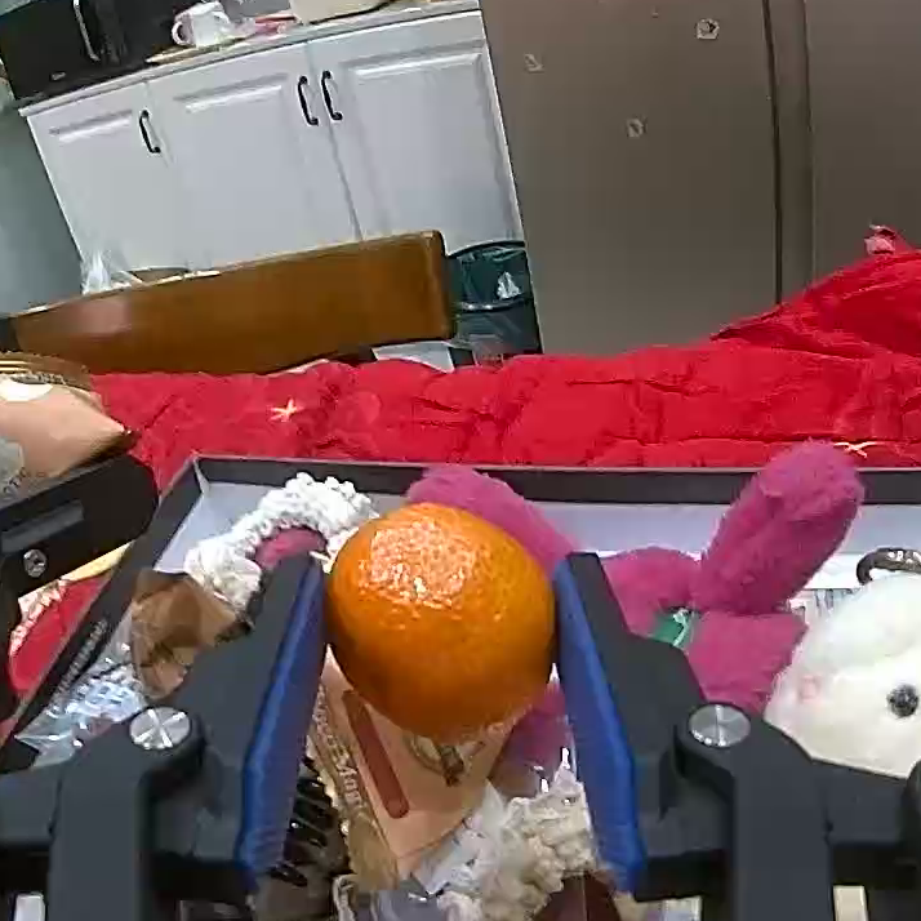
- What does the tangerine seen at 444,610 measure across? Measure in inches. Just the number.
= 1.3
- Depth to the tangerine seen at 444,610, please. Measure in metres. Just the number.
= 0.104
